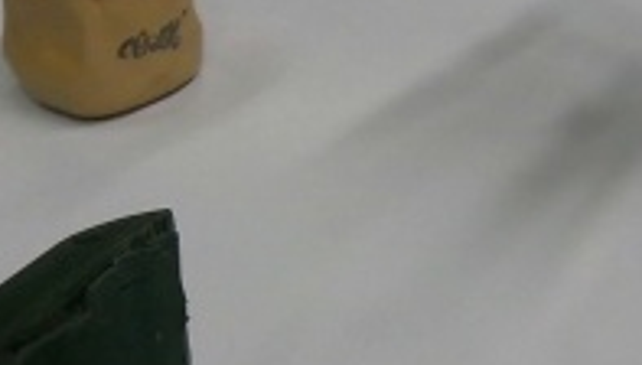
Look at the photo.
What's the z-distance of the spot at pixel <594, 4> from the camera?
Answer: 48 cm
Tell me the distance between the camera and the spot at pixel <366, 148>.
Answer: 33 cm
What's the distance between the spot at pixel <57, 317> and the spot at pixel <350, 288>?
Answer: 20 cm
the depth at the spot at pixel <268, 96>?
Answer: 37 cm
